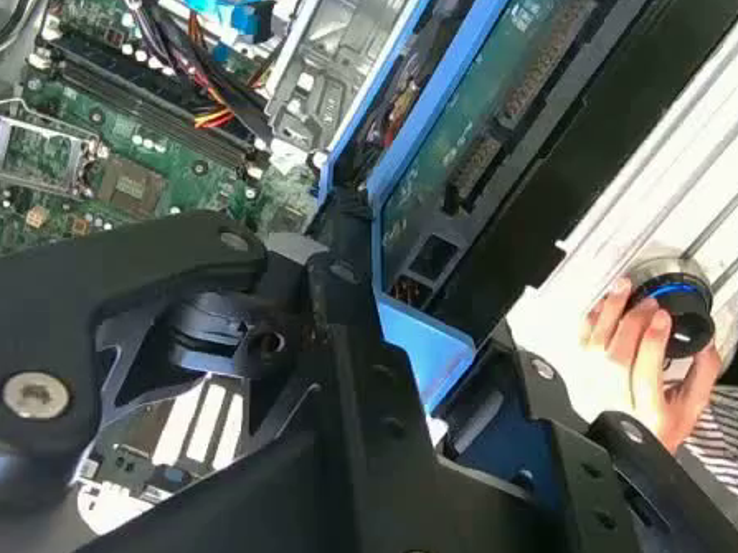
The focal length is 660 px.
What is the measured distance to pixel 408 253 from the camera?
0.420ft

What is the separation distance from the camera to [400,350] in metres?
0.097

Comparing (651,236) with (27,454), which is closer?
(27,454)

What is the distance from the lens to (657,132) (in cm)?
46.1

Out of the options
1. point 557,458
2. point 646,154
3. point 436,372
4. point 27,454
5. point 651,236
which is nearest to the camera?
point 27,454

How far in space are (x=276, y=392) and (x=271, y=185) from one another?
14.63 inches

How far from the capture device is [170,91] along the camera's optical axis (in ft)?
1.362

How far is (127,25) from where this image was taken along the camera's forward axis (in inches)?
16.02

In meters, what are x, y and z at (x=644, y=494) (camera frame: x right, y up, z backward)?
(0.044, -0.035, -0.105)

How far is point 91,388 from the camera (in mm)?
69

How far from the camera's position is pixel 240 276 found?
4.22 inches

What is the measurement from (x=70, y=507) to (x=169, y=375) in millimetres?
37

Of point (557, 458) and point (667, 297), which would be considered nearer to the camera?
point (557, 458)

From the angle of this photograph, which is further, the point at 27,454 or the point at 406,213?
the point at 406,213

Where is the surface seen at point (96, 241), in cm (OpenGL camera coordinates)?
(-3.8, 0.5, -9.1)

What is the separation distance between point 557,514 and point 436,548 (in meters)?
0.025

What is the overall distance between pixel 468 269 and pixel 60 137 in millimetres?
407

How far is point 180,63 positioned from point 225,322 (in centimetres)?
30.8

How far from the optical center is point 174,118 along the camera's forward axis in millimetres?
432

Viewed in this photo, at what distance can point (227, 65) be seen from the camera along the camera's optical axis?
0.409 m

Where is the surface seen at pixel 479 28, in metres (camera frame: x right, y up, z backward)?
(0.022, 0.049, -0.131)

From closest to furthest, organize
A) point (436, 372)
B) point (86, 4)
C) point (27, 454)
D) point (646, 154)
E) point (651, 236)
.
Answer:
point (27, 454)
point (436, 372)
point (86, 4)
point (646, 154)
point (651, 236)

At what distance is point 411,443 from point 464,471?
0.050 ft
